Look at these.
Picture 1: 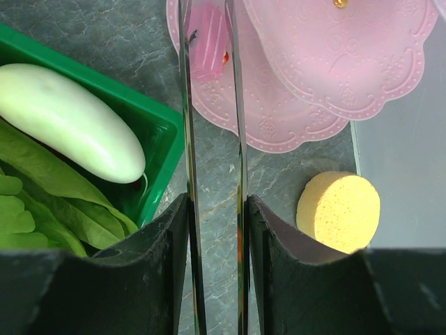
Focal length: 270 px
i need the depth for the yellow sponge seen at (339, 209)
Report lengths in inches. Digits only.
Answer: 13.2
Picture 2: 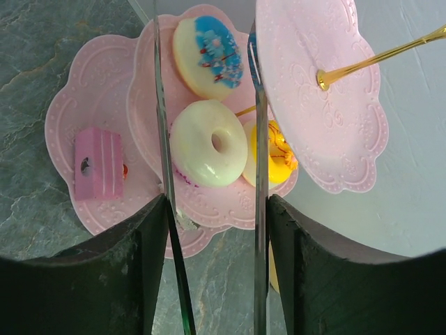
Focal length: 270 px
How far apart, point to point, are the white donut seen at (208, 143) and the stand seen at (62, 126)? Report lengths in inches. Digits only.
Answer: 5.7
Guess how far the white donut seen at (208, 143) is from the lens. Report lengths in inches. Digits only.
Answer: 7.9
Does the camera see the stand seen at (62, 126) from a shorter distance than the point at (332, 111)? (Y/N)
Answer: N
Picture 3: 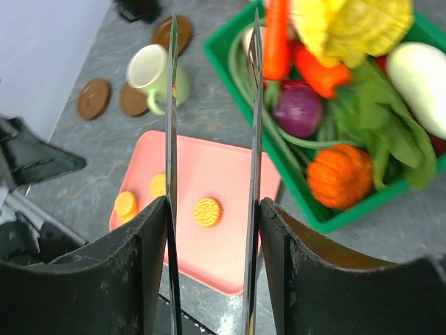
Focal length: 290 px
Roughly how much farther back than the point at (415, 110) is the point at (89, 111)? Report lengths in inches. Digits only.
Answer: 13.8
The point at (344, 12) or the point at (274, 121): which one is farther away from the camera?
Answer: point at (274, 121)
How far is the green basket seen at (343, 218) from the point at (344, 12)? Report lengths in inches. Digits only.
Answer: 9.7
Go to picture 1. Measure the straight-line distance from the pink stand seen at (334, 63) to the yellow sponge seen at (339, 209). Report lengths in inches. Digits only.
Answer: 7.1
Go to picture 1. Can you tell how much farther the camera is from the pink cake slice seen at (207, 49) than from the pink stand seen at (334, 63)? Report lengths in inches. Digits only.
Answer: 1.6
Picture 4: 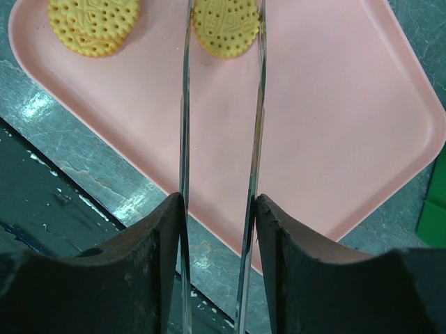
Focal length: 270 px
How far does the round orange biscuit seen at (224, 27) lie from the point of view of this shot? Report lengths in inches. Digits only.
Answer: 7.3
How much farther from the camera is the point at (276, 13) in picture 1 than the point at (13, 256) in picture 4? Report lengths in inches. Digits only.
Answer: 6.6
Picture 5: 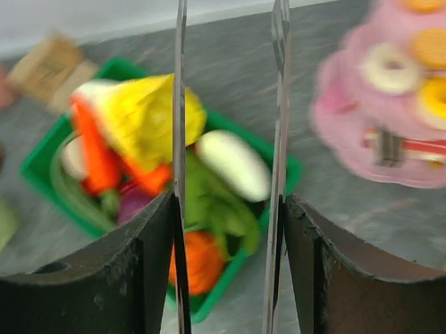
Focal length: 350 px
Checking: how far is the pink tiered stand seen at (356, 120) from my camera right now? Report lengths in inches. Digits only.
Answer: 20.3
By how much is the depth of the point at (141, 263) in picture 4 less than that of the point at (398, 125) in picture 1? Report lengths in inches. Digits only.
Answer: 11.6
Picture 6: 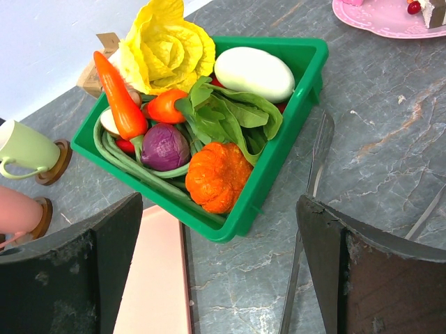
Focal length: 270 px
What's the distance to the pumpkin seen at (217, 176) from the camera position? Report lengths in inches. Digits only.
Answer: 10.9
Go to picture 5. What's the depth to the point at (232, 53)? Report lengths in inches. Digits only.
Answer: 24.1
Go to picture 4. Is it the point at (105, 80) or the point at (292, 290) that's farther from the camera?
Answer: point at (105, 80)
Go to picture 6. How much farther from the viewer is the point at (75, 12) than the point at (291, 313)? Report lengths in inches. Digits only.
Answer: 13.0
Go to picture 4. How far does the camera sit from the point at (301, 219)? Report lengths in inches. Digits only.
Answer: 10.3
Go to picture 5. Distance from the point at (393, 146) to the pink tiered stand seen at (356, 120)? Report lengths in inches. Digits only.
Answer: 2.7
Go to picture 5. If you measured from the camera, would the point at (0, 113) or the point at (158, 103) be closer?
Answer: point at (158, 103)
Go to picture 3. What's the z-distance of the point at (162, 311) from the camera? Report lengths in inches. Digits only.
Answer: 18.5
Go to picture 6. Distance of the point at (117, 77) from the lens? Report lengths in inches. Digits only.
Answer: 15.9
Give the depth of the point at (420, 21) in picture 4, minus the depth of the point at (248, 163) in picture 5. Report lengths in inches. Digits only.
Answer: -9.8
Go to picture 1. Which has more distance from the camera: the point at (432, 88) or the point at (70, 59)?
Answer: point at (432, 88)
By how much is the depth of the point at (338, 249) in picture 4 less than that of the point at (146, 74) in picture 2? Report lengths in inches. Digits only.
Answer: 4.7
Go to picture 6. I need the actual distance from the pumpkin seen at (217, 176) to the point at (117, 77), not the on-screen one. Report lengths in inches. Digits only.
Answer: 9.7
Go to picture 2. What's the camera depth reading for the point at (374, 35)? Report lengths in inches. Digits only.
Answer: 10.1
